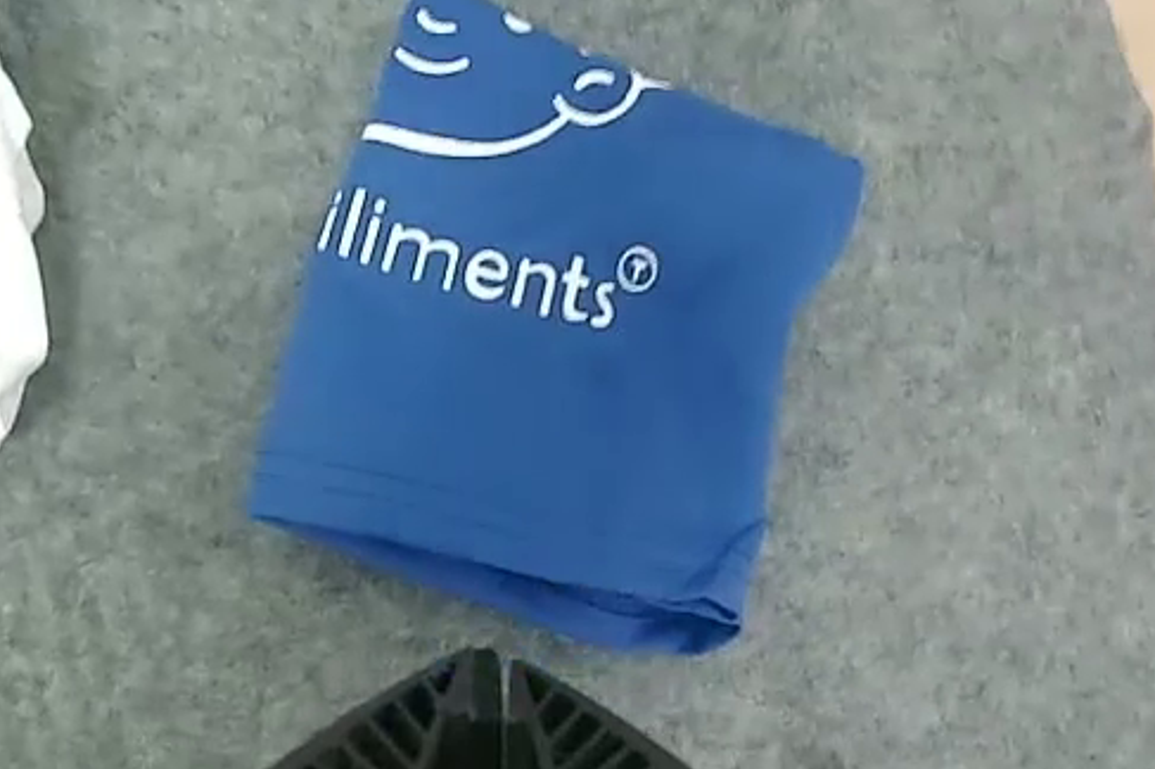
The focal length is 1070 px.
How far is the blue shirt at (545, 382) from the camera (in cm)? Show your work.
Physical span ~ 15.4 cm
Edge pixels: (470, 597), (652, 80)
Span in the image = sqrt((652 - 470)**2 + (597 - 80)**2) = 548 px
Depth = focal length * physical span / span in the image = 1070 * 15.4 / 548 = 30.1 cm
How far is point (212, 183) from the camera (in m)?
0.29
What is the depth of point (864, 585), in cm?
33.2
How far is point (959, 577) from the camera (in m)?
0.34
